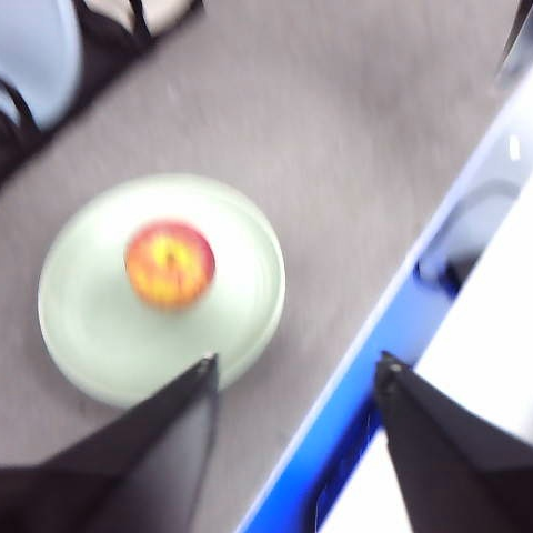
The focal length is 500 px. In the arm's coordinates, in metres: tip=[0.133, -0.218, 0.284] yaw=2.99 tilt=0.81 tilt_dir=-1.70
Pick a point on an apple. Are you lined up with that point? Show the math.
Apple: at (169, 263)
Spot straight below the gripper: (308, 464)
Gap right in the picture ≈ -0.102 m
Gap up in the picture ≈ 0.137 m
Picture right, in the arm's axes = (cos(yaw), sin(yaw)) = (cos(2.99), sin(2.99)) = (-0.989, 0.151)
Picture up, in the arm's axes = (-sin(yaw), cos(yaw)) = (-0.151, -0.989)
Move = gap right × picture right + gap up × picture up = -0.102 × (-0.989, 0.151) + 0.137 × (-0.151, -0.989) = (0.080, -0.151) m
Target = tip + move = (0.133, -0.218) + (0.080, -0.151) = (0.213, -0.369) m
Distance to move = √(0.080² + (-0.151)²) = 0.171 m
Lined up (within 0.02 m)? 0.171 ≥ 0.02, so no
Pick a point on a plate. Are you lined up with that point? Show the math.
Plate: at (102, 334)
Spot straight below the gripper: (308, 464)
Gap right in the picture ≈ -0.169 m
Gap up in the picture ≈ 0.103 m
Picture right, in the arm's axes = (cos(yaw), sin(yaw)) = (cos(2.99), sin(2.99)) = (-0.989, 0.151)
Picture up, in the arm's axes = (-sin(yaw), cos(yaw)) = (-0.151, -0.989)
Move = gap right × picture right + gap up × picture up = -0.169 × (-0.989, 0.151) + 0.103 × (-0.151, -0.989) = (0.152, -0.127) m
Target = tip + move = (0.133, -0.218) + (0.152, -0.127) = (0.285, -0.345) m
Distance to move = √(0.152² + (-0.127)²) = 0.198 m
Lined up (within 0.02 m)? 0.198 ≥ 0.02, so no
